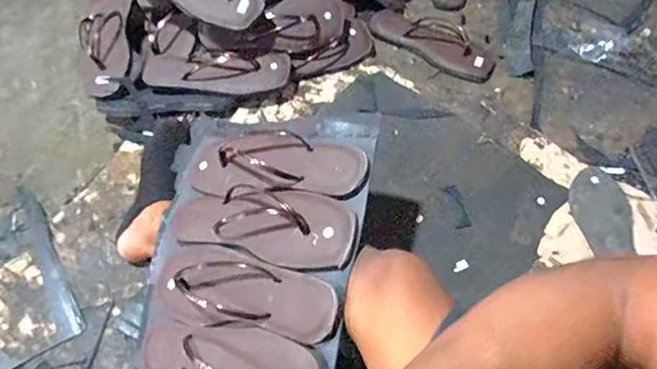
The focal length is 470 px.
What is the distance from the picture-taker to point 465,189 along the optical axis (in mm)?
746

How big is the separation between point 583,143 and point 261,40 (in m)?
0.587

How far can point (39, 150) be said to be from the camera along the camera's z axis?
0.833m

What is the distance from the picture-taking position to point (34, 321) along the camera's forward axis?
655 mm

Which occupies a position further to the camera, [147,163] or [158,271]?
[147,163]

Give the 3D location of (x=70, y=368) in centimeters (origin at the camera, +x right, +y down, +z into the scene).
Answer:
(-34.7, 24.7, 62.6)

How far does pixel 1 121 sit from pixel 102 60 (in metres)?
0.229

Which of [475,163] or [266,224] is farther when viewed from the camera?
[475,163]

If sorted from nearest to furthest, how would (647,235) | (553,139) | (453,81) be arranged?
(647,235)
(553,139)
(453,81)

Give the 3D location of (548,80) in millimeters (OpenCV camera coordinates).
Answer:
(413, -195, 876)

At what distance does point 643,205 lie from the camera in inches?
28.72

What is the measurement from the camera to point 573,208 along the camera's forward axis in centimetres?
72.5

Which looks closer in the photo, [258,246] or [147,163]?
[258,246]

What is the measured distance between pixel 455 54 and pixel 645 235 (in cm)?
44.2

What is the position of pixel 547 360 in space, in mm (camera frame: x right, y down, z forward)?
(127, 102, 271)

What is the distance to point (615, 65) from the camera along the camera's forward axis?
34.69 inches

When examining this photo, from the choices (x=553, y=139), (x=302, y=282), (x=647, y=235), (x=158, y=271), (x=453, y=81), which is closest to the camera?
(x=302, y=282)

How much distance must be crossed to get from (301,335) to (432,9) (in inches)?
29.59

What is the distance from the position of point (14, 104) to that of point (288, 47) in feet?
1.756

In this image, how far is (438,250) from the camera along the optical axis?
706 millimetres

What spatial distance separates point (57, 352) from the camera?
0.636 m

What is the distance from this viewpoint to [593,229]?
0.707m

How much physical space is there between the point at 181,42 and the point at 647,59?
88.2 centimetres
